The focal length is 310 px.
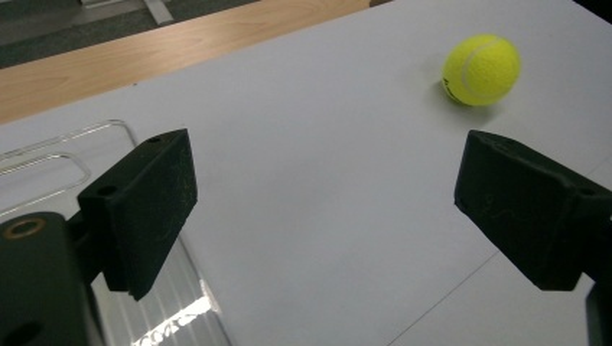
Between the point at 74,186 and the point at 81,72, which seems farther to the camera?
the point at 81,72

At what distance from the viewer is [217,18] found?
1.288 feet

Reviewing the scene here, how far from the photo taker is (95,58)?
33.5cm

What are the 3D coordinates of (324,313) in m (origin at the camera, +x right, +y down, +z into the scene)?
(0.013, 0.091, 0.201)

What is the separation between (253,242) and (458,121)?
22.9cm

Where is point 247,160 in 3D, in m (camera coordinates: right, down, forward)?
(-0.047, -0.010, 0.261)

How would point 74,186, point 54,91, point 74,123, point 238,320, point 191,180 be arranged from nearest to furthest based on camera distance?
point 191,180
point 238,320
point 74,186
point 74,123
point 54,91

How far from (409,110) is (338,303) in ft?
0.651

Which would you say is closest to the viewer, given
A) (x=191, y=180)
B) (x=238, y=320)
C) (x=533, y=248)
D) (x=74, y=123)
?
(x=533, y=248)

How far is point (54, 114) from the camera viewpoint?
268 millimetres

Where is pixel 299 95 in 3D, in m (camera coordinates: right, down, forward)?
(-0.005, -0.075, 0.306)

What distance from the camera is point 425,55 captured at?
359 millimetres

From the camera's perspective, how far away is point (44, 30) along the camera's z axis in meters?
1.245

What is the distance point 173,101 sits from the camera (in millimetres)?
288

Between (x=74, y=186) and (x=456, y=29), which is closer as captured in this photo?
(x=74, y=186)

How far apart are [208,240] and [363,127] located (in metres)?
0.167

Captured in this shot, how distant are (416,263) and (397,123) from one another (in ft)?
0.440

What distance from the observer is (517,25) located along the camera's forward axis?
41.4 cm

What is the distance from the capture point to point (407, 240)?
0.771 ft

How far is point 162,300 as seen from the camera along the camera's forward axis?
0.200 m

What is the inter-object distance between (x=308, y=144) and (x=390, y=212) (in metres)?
0.090

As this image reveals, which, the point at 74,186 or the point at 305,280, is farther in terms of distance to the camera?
the point at 74,186

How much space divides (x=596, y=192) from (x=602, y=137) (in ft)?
1.178
